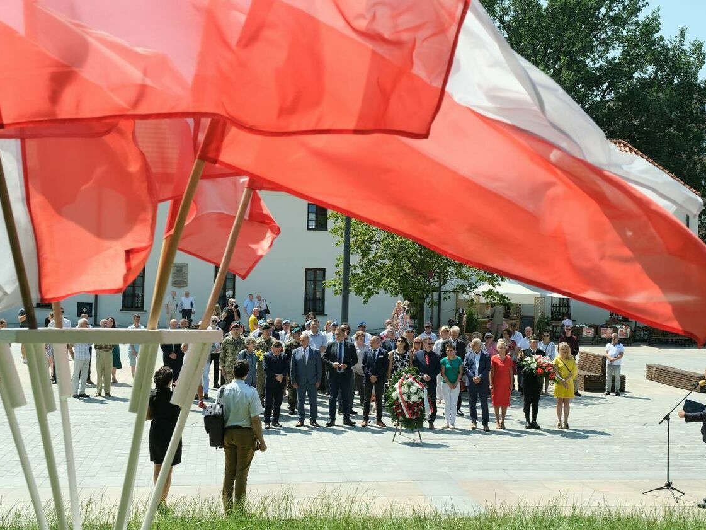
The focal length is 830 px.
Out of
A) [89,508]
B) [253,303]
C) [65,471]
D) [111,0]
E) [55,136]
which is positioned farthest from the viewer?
[253,303]

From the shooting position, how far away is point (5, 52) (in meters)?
3.18

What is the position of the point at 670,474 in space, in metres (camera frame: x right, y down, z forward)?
(4.91, 3.23, 12.77)

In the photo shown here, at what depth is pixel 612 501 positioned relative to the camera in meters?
10.8

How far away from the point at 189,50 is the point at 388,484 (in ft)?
30.3

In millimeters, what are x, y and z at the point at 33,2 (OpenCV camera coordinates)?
(-1228, -1005, 3178)

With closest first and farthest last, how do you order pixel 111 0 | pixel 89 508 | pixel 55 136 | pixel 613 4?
pixel 111 0 → pixel 55 136 → pixel 89 508 → pixel 613 4

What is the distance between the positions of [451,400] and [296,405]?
3.93 m

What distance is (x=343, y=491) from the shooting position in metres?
10.8

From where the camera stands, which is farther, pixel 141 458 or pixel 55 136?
pixel 141 458

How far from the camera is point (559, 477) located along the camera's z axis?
12255mm

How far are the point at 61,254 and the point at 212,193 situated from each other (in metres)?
1.72

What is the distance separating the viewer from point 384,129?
304 cm

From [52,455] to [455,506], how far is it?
7.33 metres

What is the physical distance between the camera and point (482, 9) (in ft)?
11.7

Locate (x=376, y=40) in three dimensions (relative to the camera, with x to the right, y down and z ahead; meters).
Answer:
(0.09, -0.84, 3.08)

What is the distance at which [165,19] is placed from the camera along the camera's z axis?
319 cm

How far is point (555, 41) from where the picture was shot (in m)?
50.3

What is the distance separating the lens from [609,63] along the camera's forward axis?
169 feet

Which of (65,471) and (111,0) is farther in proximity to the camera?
(65,471)

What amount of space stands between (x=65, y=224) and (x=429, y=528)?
530 cm

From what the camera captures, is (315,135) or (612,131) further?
(612,131)

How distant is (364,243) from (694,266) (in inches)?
811
